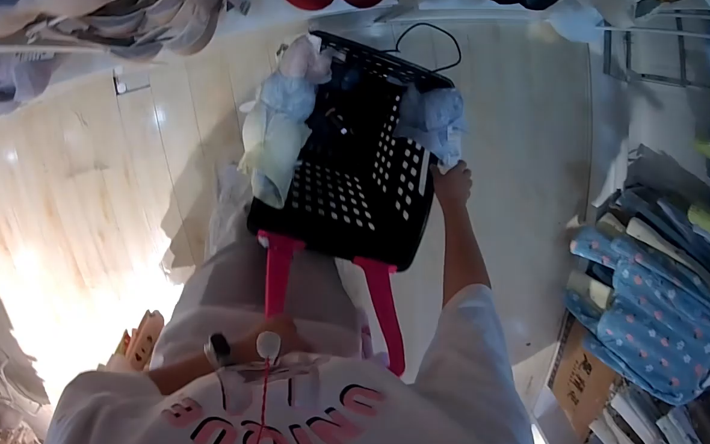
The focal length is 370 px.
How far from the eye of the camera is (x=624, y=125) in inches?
52.13

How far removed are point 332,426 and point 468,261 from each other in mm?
340

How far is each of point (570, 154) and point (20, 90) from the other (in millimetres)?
1919

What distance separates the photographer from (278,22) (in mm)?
793

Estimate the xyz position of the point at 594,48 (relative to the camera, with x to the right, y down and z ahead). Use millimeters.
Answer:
(1097, -704, 1245)

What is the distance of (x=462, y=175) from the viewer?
0.706 m

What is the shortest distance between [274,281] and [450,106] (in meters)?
0.547

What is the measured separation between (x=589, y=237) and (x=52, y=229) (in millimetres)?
2323

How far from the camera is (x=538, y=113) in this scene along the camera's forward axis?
4.682 feet

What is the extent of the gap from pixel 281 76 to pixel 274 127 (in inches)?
4.64

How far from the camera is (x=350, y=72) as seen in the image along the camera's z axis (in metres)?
1.132

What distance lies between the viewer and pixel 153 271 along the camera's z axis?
137.2 centimetres

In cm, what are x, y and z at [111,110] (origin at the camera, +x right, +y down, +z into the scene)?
(-86.6, -39.2, 107.9)

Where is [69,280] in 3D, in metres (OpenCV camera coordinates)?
(-1.267, 0.303, 1.301)

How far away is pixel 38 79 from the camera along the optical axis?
44.1cm

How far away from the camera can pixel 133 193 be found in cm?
121.8

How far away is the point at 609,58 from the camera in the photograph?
116.9 centimetres
